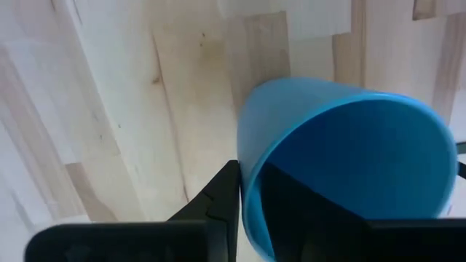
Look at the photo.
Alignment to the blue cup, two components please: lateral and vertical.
Needs 2 in to the right and 0 in up to point at the blue cup.
